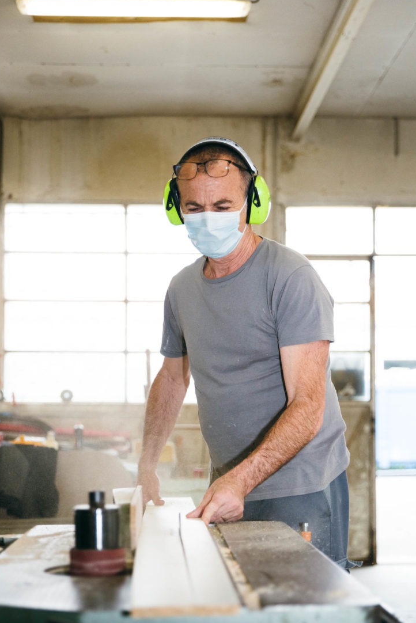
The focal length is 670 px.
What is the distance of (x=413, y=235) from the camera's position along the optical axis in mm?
4907

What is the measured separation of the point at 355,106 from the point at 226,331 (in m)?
3.52

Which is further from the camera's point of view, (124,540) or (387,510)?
(387,510)

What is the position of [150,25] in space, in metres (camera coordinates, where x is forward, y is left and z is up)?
(3.60, 0.31, 1.53)

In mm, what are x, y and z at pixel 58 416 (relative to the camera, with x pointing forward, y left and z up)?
(4624, 1036, -729)

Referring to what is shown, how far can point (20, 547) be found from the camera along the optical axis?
109 centimetres

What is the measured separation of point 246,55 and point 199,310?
2719 mm

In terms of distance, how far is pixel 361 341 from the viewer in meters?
4.73

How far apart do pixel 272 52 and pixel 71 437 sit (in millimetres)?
2717

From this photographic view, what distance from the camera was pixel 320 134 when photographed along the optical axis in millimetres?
4834

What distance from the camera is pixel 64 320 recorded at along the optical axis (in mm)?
4776

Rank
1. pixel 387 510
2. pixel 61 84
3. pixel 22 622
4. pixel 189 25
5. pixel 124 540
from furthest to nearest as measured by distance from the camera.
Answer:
pixel 387 510 → pixel 61 84 → pixel 189 25 → pixel 124 540 → pixel 22 622

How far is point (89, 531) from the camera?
914 millimetres

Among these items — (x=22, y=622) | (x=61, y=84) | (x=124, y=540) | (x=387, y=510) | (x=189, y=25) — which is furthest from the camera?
(x=387, y=510)

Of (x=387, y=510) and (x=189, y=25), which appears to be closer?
(x=189, y=25)

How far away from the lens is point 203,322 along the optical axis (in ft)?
5.66

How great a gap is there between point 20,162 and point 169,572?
434 cm

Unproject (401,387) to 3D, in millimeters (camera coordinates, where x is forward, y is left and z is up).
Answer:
(8114, -2364, -931)

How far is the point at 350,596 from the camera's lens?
2.49 ft

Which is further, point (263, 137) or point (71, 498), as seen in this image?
point (263, 137)

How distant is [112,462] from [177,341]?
6.39 ft

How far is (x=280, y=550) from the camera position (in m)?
1.01

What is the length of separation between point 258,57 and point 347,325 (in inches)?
74.9
